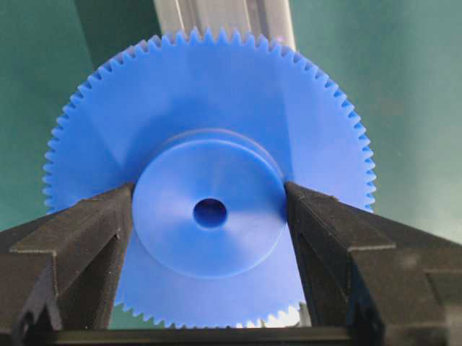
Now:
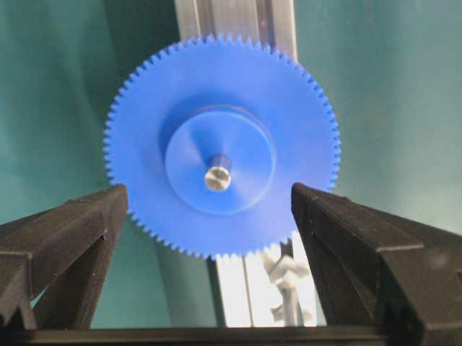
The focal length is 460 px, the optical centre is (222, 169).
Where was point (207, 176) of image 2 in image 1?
moved
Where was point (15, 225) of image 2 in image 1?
on the gripper
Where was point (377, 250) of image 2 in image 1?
on the gripper
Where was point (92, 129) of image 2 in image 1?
hidden
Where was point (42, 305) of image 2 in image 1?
on the gripper
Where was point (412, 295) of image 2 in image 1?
on the gripper
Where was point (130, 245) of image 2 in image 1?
hidden
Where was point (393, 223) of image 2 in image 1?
on the gripper
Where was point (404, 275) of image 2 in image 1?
on the gripper
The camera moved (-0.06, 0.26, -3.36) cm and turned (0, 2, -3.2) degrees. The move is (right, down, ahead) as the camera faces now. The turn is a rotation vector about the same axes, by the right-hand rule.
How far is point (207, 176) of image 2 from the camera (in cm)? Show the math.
Same point in image 1: it moved, so can't triangulate
Estimated depth ~ 19.4 cm
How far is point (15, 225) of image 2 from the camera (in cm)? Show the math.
Same point in image 1: it moves with the camera, so can't triangulate
Estimated depth ~ 11.6 cm
